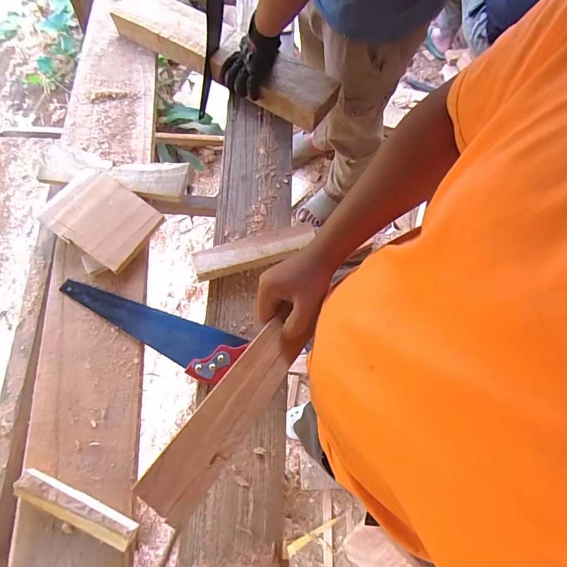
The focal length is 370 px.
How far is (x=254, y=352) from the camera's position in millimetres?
434

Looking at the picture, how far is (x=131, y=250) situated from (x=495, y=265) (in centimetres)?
63.6

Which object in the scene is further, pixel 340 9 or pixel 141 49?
pixel 141 49

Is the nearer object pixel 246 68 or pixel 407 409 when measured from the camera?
pixel 407 409

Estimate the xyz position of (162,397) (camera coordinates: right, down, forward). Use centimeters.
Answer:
(-43.3, 41.0, 133.0)

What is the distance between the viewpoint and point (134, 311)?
0.678m

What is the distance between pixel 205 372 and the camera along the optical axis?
2.052ft

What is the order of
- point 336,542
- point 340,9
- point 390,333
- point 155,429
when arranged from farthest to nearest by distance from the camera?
point 155,429
point 336,542
point 340,9
point 390,333

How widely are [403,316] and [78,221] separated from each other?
0.662 metres

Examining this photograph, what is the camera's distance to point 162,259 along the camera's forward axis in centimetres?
193.8

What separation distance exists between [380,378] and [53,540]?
0.573 metres

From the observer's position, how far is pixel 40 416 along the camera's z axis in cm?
62.0

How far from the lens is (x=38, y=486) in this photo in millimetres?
540

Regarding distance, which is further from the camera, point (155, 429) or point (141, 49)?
point (155, 429)

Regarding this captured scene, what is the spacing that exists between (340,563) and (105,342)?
1013 millimetres

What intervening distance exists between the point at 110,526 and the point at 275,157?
0.736 m

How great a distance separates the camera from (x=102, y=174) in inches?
29.75

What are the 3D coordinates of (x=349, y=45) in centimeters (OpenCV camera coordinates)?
(13.7, -49.3, 76.9)

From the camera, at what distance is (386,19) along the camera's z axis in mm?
750

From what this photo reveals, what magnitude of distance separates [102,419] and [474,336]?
0.613 metres

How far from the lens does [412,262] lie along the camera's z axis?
0.283 metres

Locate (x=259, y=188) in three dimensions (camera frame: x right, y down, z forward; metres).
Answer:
(-0.053, -0.206, 0.801)

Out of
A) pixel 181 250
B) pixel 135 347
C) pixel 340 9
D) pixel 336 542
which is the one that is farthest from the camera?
pixel 181 250
